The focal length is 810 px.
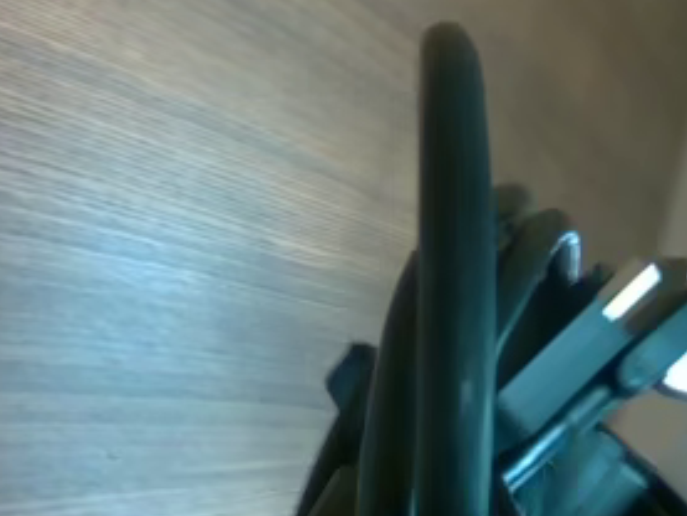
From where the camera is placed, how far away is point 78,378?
371 mm

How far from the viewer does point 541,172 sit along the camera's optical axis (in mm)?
668

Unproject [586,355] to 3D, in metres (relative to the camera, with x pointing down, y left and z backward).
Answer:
(0.026, -0.064, -0.207)

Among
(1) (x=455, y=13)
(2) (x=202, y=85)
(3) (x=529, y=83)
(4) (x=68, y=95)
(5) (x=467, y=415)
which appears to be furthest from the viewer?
(3) (x=529, y=83)

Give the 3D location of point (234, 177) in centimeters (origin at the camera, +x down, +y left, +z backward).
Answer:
(-4.1, 5.4, -41.3)

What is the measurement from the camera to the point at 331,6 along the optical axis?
436 mm

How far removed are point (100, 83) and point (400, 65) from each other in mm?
207

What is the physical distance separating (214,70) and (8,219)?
11.8 centimetres

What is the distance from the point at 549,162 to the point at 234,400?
36.1cm

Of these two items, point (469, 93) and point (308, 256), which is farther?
point (308, 256)

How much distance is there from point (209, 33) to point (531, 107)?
1.075ft

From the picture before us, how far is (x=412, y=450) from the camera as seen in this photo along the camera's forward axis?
0.076m

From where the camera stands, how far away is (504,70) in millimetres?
587

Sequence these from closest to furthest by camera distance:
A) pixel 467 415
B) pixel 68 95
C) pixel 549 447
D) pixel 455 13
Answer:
pixel 467 415
pixel 549 447
pixel 68 95
pixel 455 13

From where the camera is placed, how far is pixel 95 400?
0.380 m

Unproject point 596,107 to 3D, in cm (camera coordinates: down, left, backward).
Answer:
(-14.0, -23.6, -72.3)

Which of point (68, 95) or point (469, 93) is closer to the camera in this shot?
point (469, 93)

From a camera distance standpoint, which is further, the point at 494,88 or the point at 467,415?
the point at 494,88

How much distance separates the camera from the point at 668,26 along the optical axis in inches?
32.13

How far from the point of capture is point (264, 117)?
1.373 ft

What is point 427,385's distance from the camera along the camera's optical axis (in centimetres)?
7.4

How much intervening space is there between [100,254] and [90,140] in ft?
0.167

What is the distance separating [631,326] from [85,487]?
276mm
